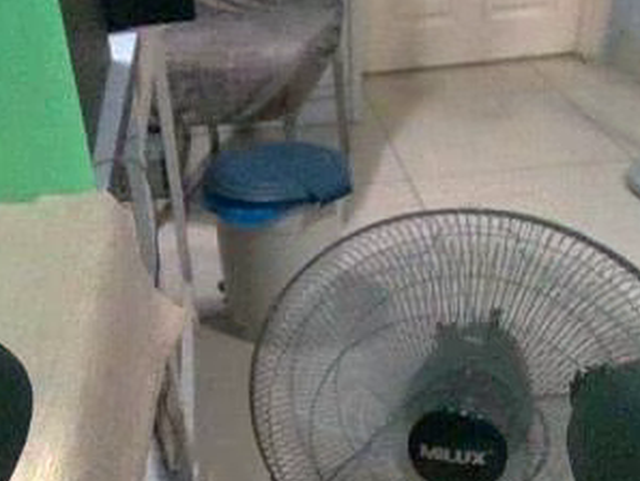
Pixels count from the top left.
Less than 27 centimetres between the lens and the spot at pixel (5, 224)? no
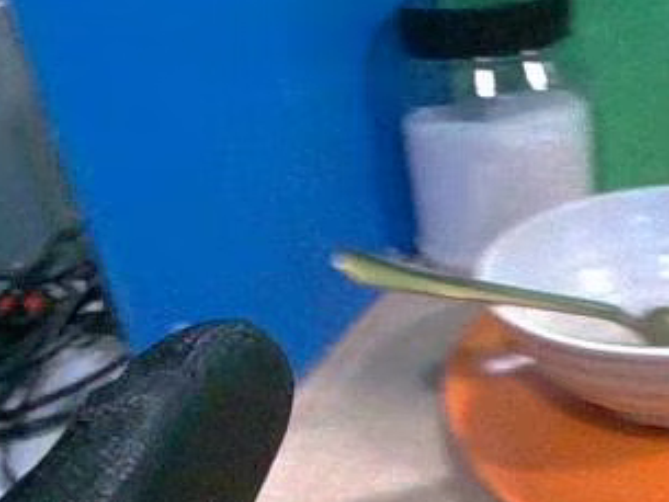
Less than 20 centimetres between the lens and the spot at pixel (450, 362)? no
